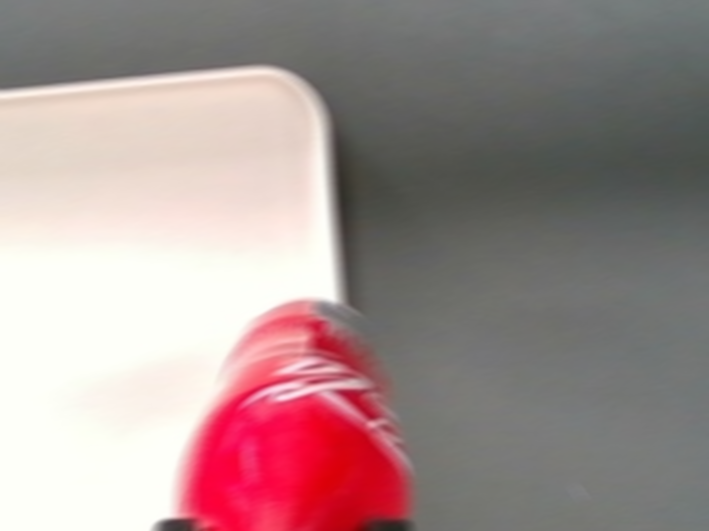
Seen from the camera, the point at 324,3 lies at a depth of 47 cm.
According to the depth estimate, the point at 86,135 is 47 cm from the camera.
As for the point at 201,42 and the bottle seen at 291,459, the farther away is the point at 201,42.
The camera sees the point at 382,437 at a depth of 17 cm.
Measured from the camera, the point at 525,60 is 47 cm away.
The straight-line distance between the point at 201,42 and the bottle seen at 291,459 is 36 cm.
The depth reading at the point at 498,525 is 49 cm.
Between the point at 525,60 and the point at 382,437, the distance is 34 cm.
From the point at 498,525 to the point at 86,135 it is 32 cm.
